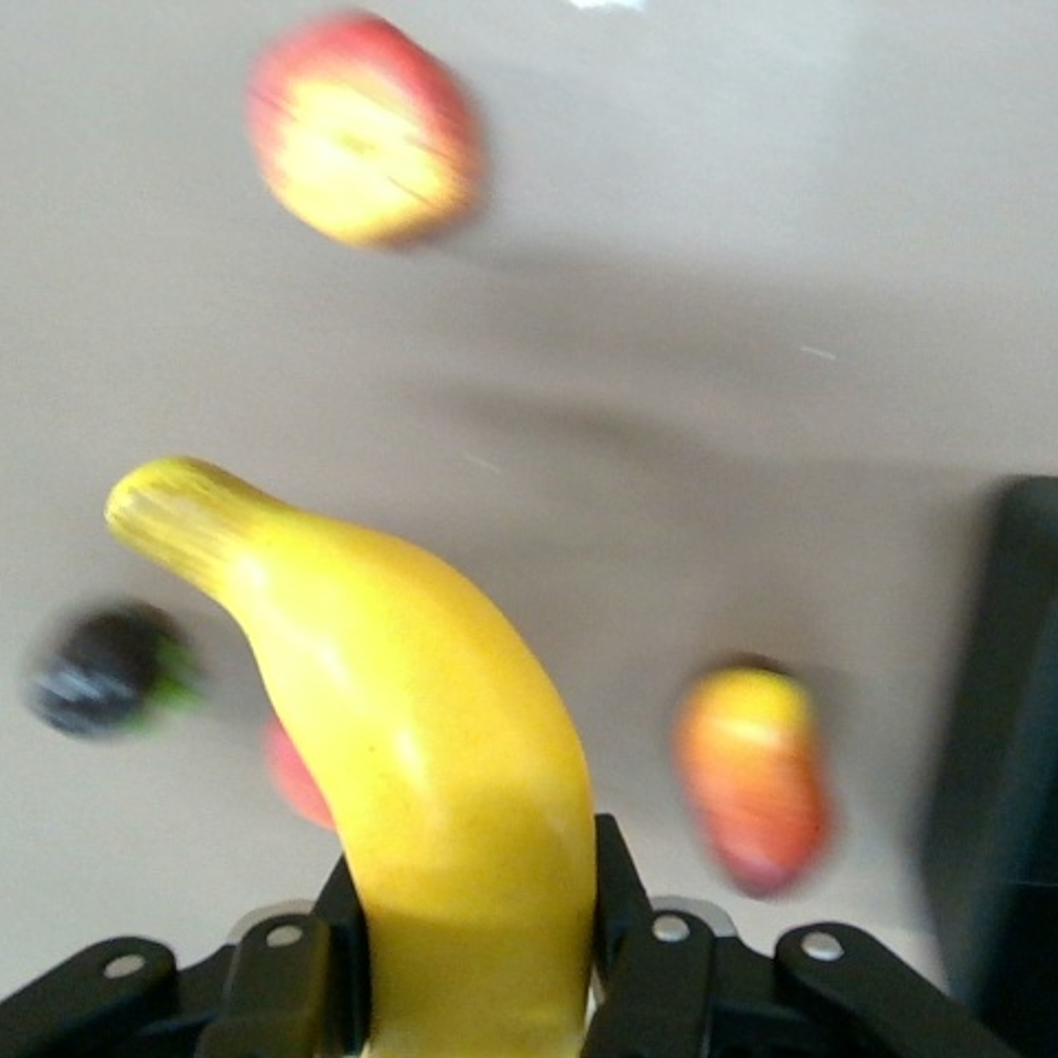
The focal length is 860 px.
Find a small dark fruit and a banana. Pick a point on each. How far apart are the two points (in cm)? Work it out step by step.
Small dark fruit: at (109, 671), depth ≈ 39.1 cm
Banana: at (419, 772), depth ≈ 11.5 cm
Gap across the image ≈ 18.7 cm
Depth gap = 39.1 - 11.5 = 27.6 cm
Total distance = sqrt(gap across the image^2 + depth gap^2) = sqrt(18.7^2 + 27.6^2) = 33.3 cm
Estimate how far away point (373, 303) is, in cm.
34.4
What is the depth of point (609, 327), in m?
0.337
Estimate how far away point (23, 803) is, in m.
0.495
